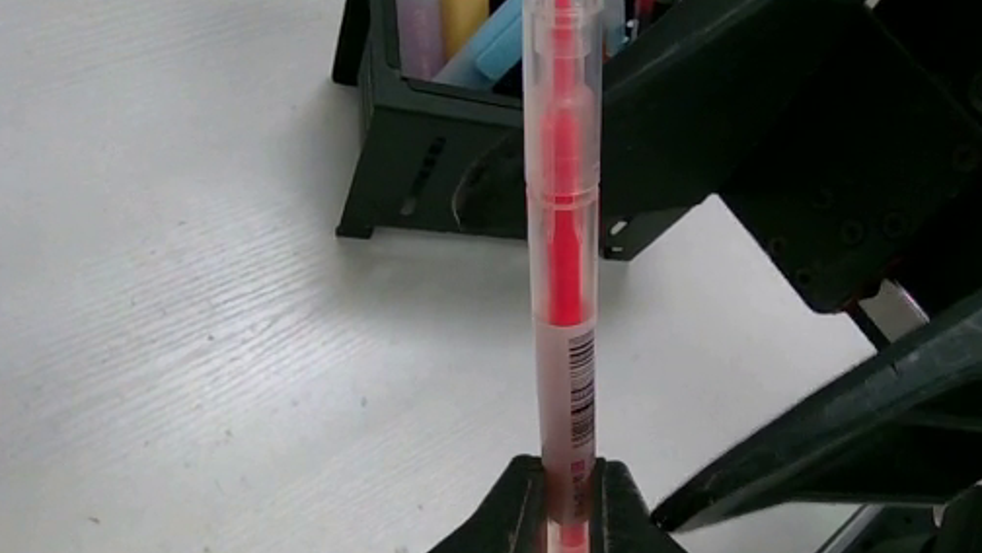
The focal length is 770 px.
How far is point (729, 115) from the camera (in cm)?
14.6
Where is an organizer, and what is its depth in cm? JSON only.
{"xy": [427, 131], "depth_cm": 33.9}
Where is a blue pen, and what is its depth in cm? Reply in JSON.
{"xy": [478, 67], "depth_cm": 36.2}
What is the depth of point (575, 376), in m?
0.12
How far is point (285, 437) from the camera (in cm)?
39.0
